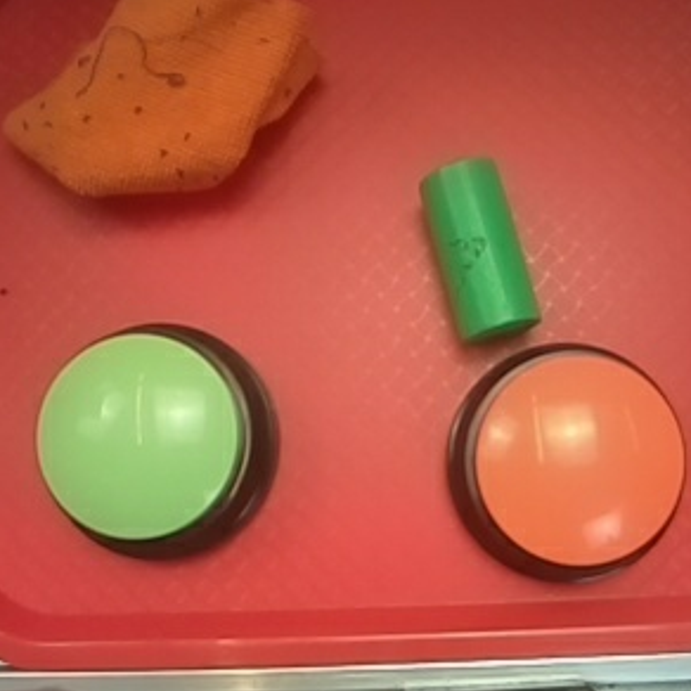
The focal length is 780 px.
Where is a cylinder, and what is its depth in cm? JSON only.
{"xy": [481, 261], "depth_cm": 28.2}
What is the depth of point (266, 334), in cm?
30.0
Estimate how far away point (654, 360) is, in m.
0.304
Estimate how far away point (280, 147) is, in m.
0.303
